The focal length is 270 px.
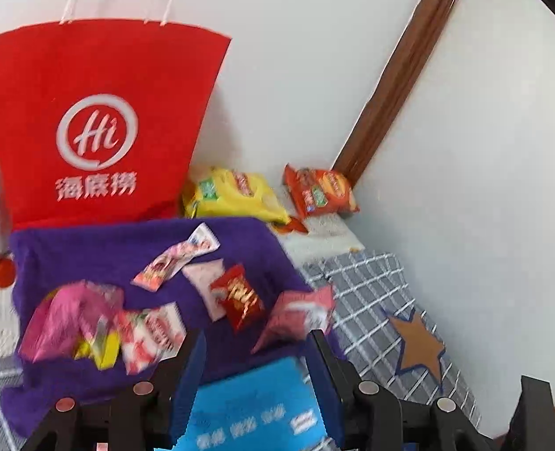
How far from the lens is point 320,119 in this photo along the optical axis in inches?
22.33

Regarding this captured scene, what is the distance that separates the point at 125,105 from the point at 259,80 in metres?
0.267

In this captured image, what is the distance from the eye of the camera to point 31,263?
20.4cm

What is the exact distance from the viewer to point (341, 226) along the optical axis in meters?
0.594

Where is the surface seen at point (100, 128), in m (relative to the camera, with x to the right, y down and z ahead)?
(-0.170, -0.104, 0.216)

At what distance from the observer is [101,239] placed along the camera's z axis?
27.8cm

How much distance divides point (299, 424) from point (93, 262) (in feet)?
0.932

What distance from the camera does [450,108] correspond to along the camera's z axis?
485 millimetres

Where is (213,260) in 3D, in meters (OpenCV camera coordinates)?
(-0.084, 0.046, 0.348)

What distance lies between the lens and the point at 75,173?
0.229 meters

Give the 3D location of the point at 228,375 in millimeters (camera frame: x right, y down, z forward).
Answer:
(-42, 132, 212)

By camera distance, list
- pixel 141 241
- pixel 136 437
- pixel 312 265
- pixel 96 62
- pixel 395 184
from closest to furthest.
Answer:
pixel 136 437 → pixel 96 62 → pixel 141 241 → pixel 312 265 → pixel 395 184

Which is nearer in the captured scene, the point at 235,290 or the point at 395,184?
the point at 235,290

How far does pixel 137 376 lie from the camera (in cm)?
18.8

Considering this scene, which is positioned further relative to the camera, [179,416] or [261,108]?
[261,108]

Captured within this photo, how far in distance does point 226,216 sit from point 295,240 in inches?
5.57

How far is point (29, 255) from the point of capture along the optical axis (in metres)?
0.205

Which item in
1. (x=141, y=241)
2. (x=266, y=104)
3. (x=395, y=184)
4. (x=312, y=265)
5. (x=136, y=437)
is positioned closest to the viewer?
(x=136, y=437)

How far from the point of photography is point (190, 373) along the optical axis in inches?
3.26

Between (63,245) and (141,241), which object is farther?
(141,241)

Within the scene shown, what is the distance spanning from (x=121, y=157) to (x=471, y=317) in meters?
0.719

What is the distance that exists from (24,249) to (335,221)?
0.572 metres

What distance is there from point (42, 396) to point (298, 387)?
0.744ft
